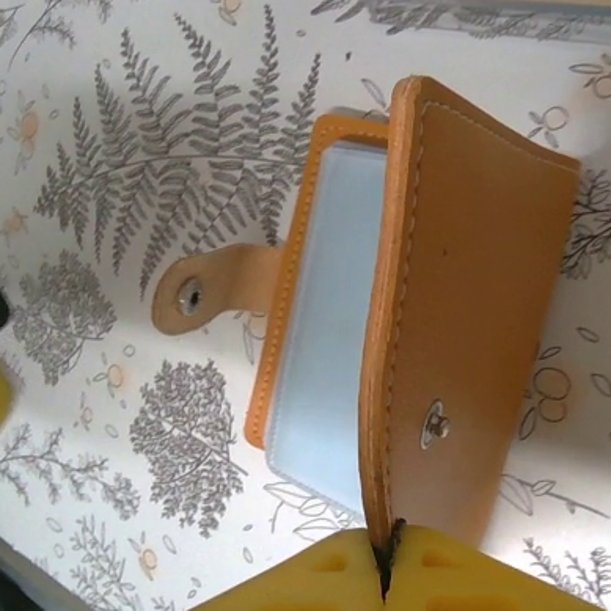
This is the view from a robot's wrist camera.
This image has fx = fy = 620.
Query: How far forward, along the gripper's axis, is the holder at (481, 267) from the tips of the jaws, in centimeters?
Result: 3.5
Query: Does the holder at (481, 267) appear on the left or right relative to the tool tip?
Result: right
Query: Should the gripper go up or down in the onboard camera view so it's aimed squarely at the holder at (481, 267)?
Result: up
